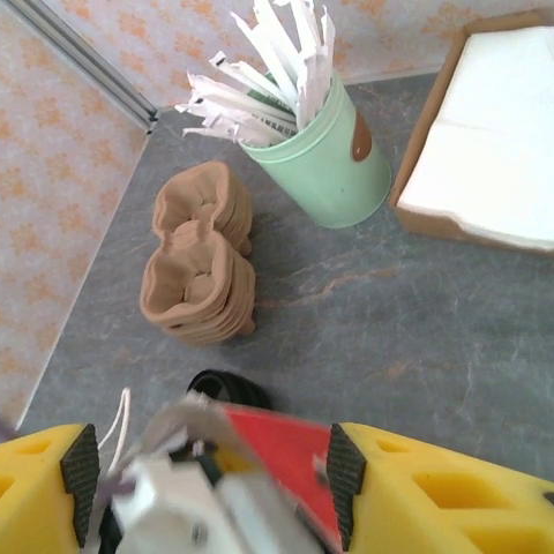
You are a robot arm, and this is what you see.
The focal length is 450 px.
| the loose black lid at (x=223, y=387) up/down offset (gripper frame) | down: 0.23 m |
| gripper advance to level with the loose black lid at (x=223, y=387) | 0.29 m |
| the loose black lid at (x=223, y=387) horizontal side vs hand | right |
